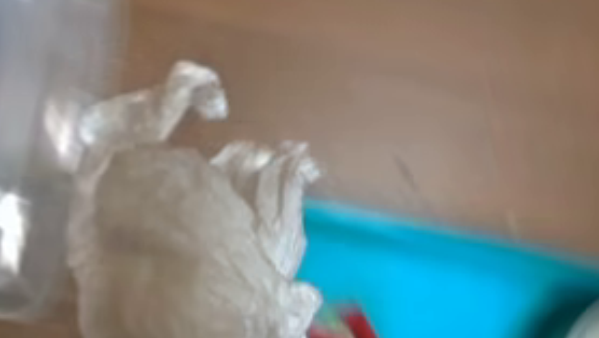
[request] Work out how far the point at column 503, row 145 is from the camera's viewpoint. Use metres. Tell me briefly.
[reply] Estimated at 0.387 m.
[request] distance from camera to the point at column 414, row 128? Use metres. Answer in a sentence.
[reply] That's 0.382 m.
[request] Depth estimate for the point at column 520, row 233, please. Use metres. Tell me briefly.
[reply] Maybe 0.384 m.
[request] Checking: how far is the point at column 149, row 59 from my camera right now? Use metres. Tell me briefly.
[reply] Close to 0.368 m.
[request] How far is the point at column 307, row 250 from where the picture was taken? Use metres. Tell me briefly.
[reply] Roughly 0.368 m.
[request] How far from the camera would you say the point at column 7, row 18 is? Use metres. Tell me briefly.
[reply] About 0.359 m.
